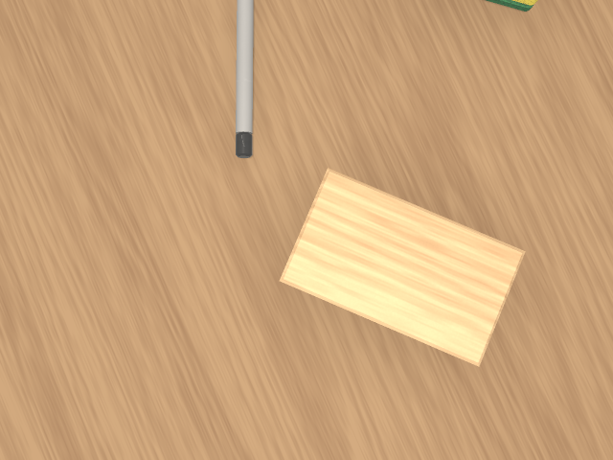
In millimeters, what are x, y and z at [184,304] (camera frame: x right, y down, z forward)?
(-58, 35, 297)

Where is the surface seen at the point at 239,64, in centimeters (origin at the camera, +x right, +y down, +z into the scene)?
(-3.2, -7.8, 29.8)

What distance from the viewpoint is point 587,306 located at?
29.8cm

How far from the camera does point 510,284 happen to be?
26.5cm

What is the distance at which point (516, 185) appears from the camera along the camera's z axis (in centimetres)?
30.2

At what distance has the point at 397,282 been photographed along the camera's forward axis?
0.27m

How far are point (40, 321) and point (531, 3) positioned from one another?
0.907 ft

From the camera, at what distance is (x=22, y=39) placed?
0.31m

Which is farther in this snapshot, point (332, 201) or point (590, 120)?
point (590, 120)

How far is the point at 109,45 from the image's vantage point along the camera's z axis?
1.004 feet

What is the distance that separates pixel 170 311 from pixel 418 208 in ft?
0.41

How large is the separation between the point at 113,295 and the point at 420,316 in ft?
0.47

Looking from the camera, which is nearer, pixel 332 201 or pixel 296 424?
pixel 332 201

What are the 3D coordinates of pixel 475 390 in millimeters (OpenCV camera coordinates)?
(79, 75, 294)

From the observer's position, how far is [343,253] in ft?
0.87

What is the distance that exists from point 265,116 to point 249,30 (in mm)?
41

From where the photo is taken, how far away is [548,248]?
0.982 ft

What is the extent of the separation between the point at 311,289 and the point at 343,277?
1.4 cm

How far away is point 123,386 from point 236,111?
0.459 ft

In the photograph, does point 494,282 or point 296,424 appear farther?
point 296,424

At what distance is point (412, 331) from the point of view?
26.3 centimetres
